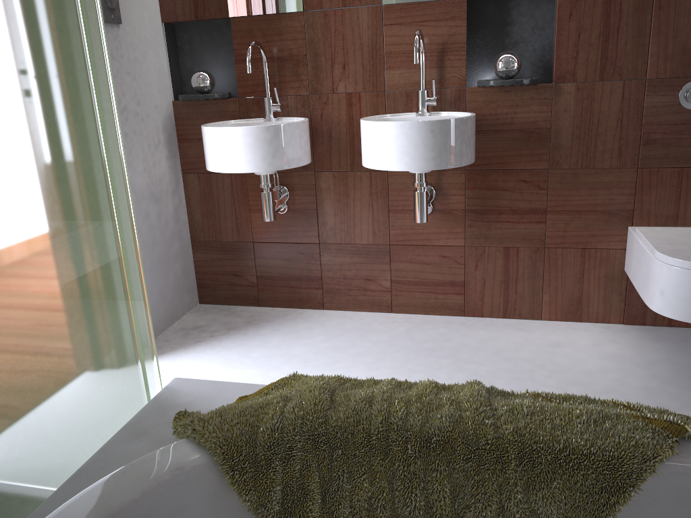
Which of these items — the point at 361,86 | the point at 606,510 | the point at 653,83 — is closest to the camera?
the point at 606,510

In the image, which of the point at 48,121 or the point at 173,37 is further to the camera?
the point at 173,37

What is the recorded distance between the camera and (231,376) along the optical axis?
217 centimetres

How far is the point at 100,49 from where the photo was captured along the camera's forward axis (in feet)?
3.28

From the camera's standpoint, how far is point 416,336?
2.41 meters

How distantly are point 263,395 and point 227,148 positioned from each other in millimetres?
1291

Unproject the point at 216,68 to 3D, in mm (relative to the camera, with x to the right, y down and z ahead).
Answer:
(-570, -841, 2639)

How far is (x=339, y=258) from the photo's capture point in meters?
2.64

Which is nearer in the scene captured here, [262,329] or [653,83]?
[653,83]

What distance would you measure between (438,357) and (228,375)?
2.55 feet

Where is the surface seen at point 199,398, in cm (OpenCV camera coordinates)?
(-28, 27, 114)

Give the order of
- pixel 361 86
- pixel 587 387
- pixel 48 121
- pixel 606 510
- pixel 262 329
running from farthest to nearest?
pixel 262 329 > pixel 361 86 > pixel 587 387 > pixel 48 121 > pixel 606 510

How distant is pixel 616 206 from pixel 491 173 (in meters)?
0.49

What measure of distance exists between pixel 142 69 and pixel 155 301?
949 millimetres

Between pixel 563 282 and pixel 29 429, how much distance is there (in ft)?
6.78

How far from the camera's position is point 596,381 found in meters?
2.01

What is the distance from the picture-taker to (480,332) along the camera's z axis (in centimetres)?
242

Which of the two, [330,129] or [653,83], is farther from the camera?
[330,129]

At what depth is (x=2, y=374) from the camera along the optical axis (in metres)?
0.82

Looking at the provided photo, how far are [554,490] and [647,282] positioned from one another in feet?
4.49

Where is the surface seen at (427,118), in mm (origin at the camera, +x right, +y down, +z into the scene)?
(314, -538, 2290)

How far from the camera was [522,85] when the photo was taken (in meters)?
2.25

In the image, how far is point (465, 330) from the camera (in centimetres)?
245
